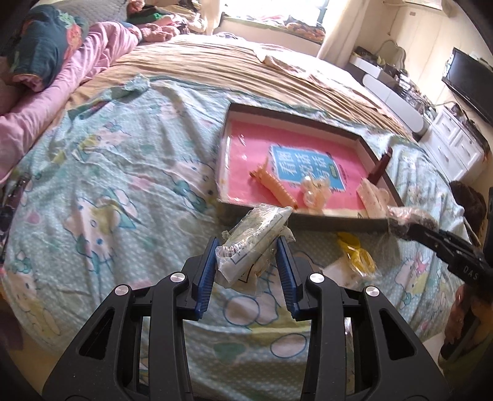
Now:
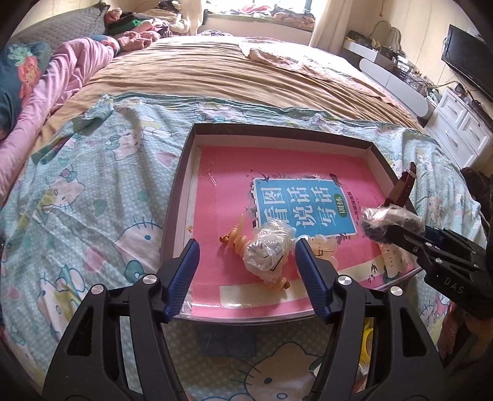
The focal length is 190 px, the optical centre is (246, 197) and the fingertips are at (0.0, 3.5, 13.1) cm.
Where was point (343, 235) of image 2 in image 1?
[334, 188]
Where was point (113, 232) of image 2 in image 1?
[162, 164]
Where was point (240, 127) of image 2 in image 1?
[263, 111]
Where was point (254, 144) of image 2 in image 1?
[272, 124]
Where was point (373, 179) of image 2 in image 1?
[359, 162]
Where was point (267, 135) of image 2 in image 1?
[282, 119]
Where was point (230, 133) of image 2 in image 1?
[255, 114]
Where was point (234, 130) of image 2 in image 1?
[259, 112]
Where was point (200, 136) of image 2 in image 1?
[233, 112]
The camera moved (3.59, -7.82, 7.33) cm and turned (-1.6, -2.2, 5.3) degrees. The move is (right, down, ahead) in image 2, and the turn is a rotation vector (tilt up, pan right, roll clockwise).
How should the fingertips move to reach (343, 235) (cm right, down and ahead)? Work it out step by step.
Match in image 1: (334, 188)
Lens distortion: too large to triangulate
Depth by eye ~ 19.7 cm
Right of the camera ~ 11.2 cm
Down from the camera ~ 4.4 cm
From the fingertips = (right, down, depth) - fingertips = (11.2, 4.4, 19.7) - (0.0, 3.5, 13.1) = (11.2, 0.9, 6.6) cm
Is that point where the fingertips would close? no
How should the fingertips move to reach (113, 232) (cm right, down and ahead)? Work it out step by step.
Match in image 1: (162, 164)
Lens distortion: too large to triangulate
Depth by eye ~ 16.6 cm
Right of the camera ~ -14.3 cm
Down from the camera ~ 3.8 cm
From the fingertips = (right, down, depth) - fingertips = (-14.3, 3.8, 16.6) - (0.0, 3.5, 13.1) = (-14.3, 0.3, 3.5) cm
Is that point where the fingertips would close? no
